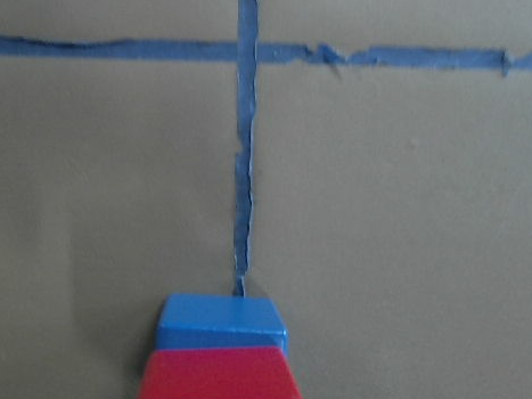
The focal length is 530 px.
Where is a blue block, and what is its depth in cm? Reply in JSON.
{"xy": [196, 320], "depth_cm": 20.6}
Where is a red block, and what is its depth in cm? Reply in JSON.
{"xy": [203, 383], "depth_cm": 17.0}
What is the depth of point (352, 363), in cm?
24.9
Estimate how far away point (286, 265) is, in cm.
24.9
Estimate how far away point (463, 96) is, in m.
0.254
